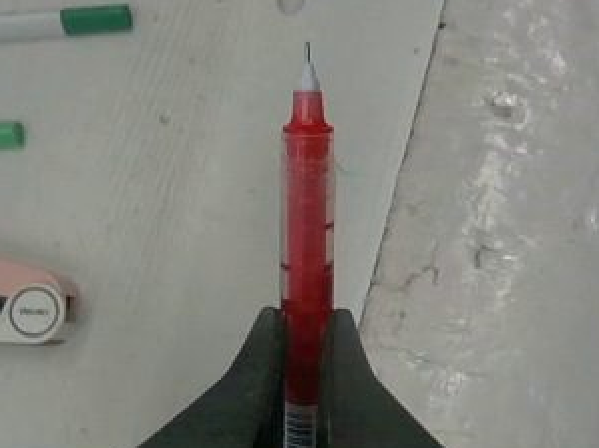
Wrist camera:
Pixel x=304, y=336 sits 13.1 centimetres from the camera.
Measured from the camera, the farther of pixel x=33, y=288 and pixel x=330, y=426 is pixel x=33, y=288.
The camera sees pixel x=99, y=163 at a depth of 37.0 centimetres.
Measured from the camera, pixel x=224, y=159 is 37.0 centimetres away.
From the viewpoint of this photo, pixel x=125, y=306 is 36.1 centimetres away.
